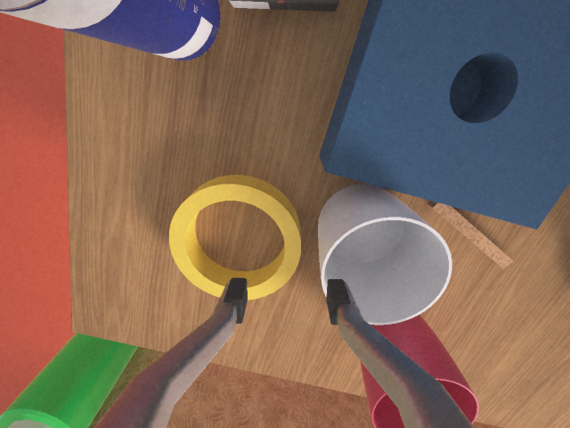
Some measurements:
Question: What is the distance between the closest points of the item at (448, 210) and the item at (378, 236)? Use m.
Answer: 0.02

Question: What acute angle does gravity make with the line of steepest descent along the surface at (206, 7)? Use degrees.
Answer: 0

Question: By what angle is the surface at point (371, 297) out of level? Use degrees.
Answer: 88

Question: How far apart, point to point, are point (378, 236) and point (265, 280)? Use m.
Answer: 0.10

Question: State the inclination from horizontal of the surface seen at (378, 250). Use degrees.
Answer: 0

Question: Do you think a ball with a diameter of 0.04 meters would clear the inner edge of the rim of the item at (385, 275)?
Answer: Yes

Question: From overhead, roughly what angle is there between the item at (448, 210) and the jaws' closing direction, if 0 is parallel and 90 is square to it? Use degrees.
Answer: 38

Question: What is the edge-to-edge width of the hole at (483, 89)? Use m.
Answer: 0.03

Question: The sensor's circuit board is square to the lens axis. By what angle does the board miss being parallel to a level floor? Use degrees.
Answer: 23

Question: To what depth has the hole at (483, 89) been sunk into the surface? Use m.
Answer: 0.03

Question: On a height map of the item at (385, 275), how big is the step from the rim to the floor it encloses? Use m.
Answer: 0.06

